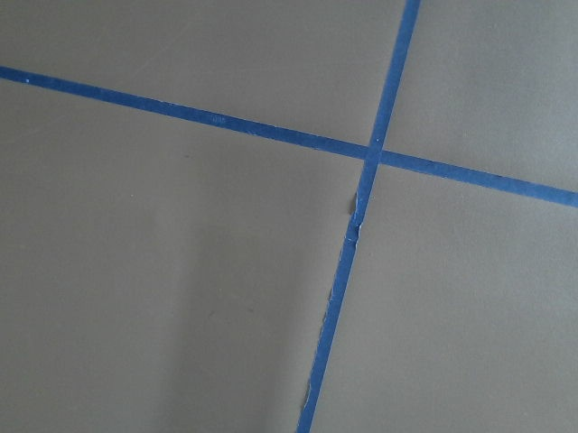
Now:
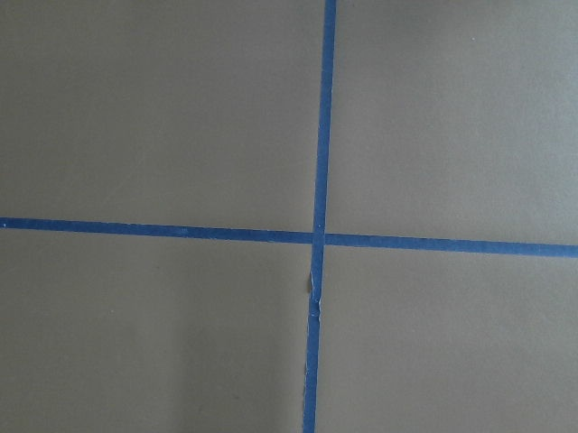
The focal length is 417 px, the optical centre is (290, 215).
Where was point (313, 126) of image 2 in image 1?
[395, 17]
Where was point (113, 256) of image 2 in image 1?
[140, 135]
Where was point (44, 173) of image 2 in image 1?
[75, 28]
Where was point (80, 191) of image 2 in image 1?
[113, 55]
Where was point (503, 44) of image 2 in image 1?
out of view
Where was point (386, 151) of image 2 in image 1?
[479, 62]
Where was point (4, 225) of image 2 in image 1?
[26, 81]
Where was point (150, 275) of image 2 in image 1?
[177, 163]
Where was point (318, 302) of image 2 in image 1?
[358, 226]
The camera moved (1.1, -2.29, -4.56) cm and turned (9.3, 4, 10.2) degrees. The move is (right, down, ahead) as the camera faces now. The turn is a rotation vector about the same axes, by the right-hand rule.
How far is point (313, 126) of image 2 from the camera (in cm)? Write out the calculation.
In image 1: (395, 17)
Lens distortion: small
Corrected for the turn = (395, 17) rotated by (-9.3, -4, -10.2) degrees = (331, 85)
Parallax in y = 85 - 126 = -41 px
Pixels from centre = 85 - 215 = -130 px
Depth = (focal length × move down - pixels from centre × move ahead) / parallax = (417 × (-2.29) - (-130) × (-4.56)) / (-41) = (-954.93 - 592.8) / (-41) = -1547.73 / (-41) = 37.7 cm
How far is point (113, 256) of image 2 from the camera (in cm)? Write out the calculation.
In image 1: (140, 135)
Lens distortion: small
Corrected for the turn = (140, 135) rotated by (-9.3, -4, -10.2) degrees = (102, 233)
Parallax in y = 233 - 256 = -23 px
Pixels from centre = 233 - 215 = 18 px
Depth = (focal length × move down - pixels from centre × move ahead) / parallax = (417 × (-2.29) - 18 × (-4.56)) / (-23) = (-954.93 - (-82.08)) / (-23) = -872.85 / (-23) = 38.0 cm
